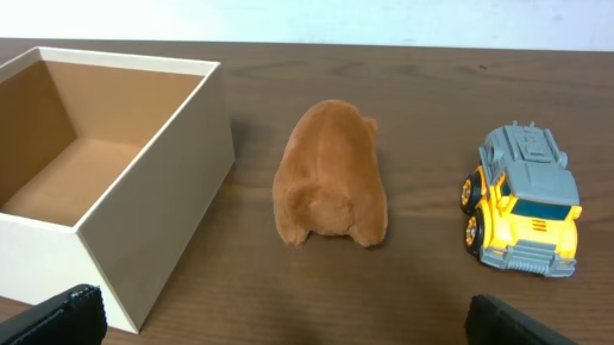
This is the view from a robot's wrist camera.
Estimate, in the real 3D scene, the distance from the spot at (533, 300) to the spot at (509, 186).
It's about 8.1 centimeters.
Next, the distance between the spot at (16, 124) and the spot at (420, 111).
approx 40.9 centimeters
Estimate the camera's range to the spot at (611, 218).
Around 32.6 centimeters.
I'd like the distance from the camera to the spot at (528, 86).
It's about 49.1 centimeters away.
